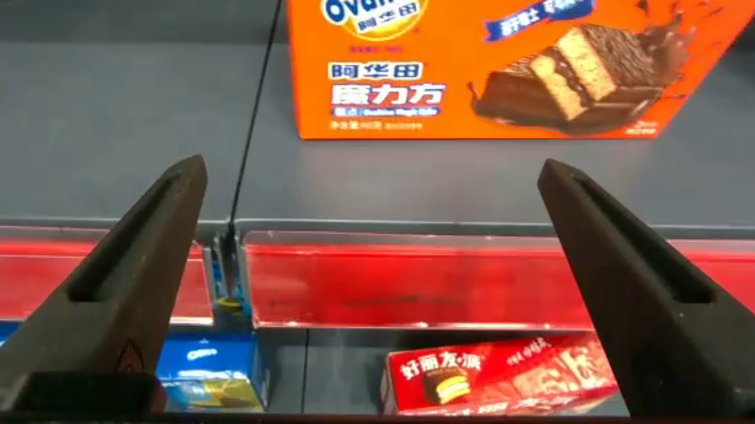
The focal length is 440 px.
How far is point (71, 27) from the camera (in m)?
0.278
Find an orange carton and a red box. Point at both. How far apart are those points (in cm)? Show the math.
Orange carton: pixel (463, 40), depth ≈ 17.8 cm
Red box: pixel (537, 375), depth ≈ 44.0 cm
Offset in the image plane ≈ 29.4 cm
Depth offset = 44.0 − 17.8 = 26.2 cm
Straight-line distance = √(offset in the image plane² + depth offset²) = √(29.4² + 26.2²) = 39.4 cm
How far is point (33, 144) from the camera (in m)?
0.219
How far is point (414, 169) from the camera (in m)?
0.209
